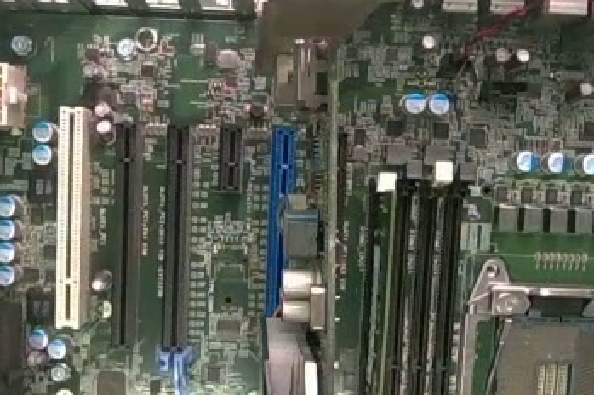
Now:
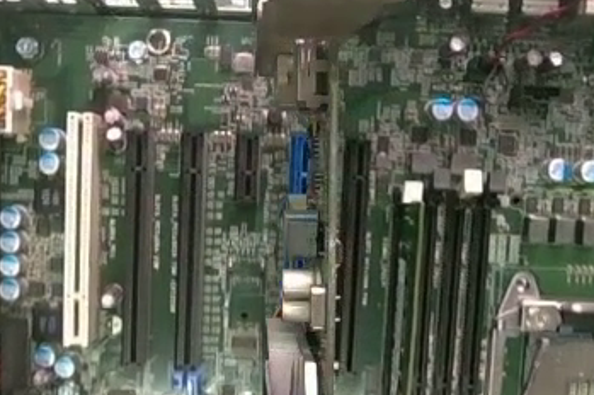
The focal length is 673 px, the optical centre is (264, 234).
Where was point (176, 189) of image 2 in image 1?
[163, 180]
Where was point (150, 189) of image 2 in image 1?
[138, 180]
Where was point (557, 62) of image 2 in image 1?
[524, 58]
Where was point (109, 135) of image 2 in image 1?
[99, 128]
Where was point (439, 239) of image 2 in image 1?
[413, 227]
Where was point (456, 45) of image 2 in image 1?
[429, 42]
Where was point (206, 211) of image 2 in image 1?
[192, 201]
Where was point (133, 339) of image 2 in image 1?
[122, 323]
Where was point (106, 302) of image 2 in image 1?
[96, 287]
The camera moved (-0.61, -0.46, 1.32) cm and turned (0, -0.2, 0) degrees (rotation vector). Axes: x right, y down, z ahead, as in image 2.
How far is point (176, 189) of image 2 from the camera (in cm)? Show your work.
In image 1: (163, 180)
Lens distortion: small
Without the rotation = (163, 180) rotated by (0, 0.2, 0) degrees = (165, 180)
Disparity in x = 165 - 176 = -11 px
Pixels from centre = 165 - 264 = -99 px
Depth = (focal length * move right - pixels from centre * move ahead) / disparity = (673 * (-0.61) - (-99) * 1.32) / (-11) = (-410.53 - (-130.68)) / (-11) = -279.85 / (-11) = 25.4 cm
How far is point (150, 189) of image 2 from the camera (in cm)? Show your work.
In image 1: (138, 180)
Lens distortion: small
Without the rotation = (138, 180) rotated by (0, 0.2, 0) degrees = (140, 180)
Disparity in x = 140 - 150 = -10 px
Pixels from centre = 140 - 264 = -124 px
Depth = (focal length * move right - pixels from centre * move ahead) / disparity = (673 * (-0.61) - (-124) * 1.32) / (-10) = (-410.53 - (-163.68)) / (-10) = -246.85 / (-10) = 24.7 cm
